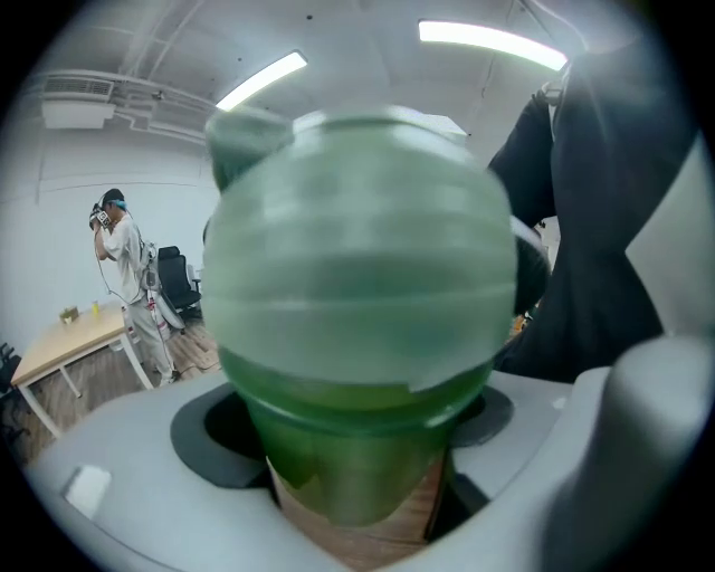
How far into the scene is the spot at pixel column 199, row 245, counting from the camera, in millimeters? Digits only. 2351
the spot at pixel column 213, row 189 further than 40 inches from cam yep
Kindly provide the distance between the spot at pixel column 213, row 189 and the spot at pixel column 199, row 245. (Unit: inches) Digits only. 43
